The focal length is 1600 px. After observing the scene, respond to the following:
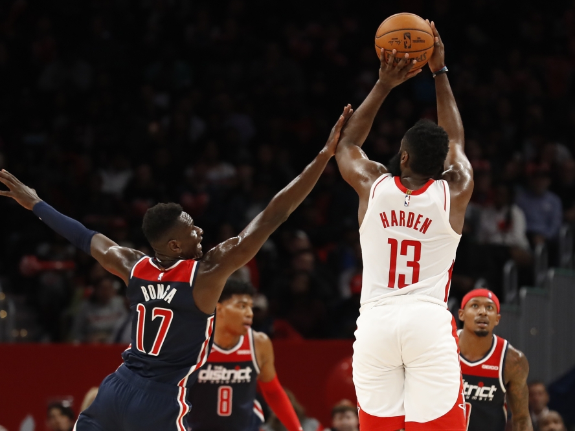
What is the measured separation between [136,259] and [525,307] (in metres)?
10.2

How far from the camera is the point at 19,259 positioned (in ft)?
69.9

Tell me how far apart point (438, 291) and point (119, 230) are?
39.4 ft

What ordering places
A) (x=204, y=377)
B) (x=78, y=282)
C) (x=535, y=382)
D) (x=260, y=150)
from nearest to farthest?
(x=204, y=377), (x=535, y=382), (x=78, y=282), (x=260, y=150)

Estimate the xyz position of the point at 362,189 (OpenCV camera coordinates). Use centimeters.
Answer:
(41, -14, 891)

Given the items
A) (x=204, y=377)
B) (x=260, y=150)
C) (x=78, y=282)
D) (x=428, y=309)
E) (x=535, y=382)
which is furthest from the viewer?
(x=260, y=150)

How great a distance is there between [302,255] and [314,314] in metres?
0.79

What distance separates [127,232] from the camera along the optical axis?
808 inches

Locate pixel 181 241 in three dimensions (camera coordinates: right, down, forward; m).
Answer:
(-0.61, 0.15, 9.25)

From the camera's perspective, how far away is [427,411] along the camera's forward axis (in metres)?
8.21

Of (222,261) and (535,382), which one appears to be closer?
(222,261)

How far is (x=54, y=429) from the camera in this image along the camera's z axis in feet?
52.3

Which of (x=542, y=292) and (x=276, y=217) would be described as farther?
(x=542, y=292)

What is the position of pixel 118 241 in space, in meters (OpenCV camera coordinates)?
(-2.12, 0.32, 20.11)

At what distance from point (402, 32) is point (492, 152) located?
1425 cm

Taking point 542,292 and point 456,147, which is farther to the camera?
point 542,292

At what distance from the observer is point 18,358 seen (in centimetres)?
1737

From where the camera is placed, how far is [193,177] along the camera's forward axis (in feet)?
76.0

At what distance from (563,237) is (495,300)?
820 cm

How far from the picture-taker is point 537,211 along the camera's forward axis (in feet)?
73.0

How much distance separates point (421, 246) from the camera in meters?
8.52

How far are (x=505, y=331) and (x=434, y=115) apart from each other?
716 centimetres

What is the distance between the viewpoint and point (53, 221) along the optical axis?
9760 mm
